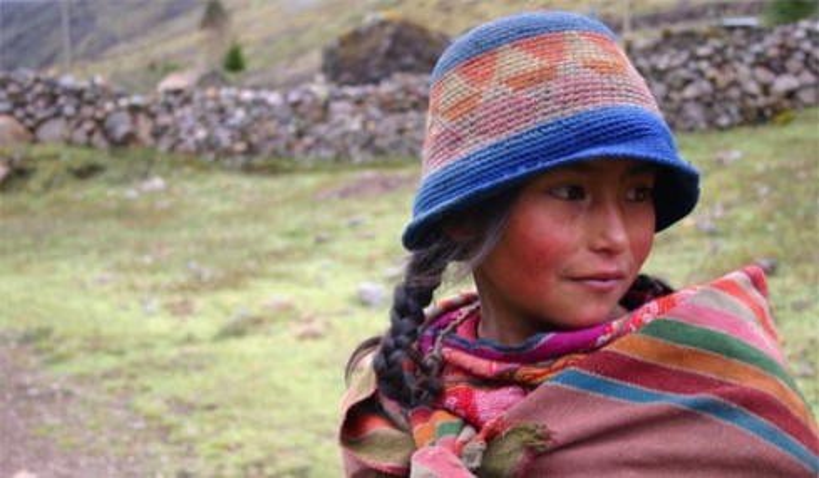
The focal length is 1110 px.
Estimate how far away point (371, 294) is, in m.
5.895
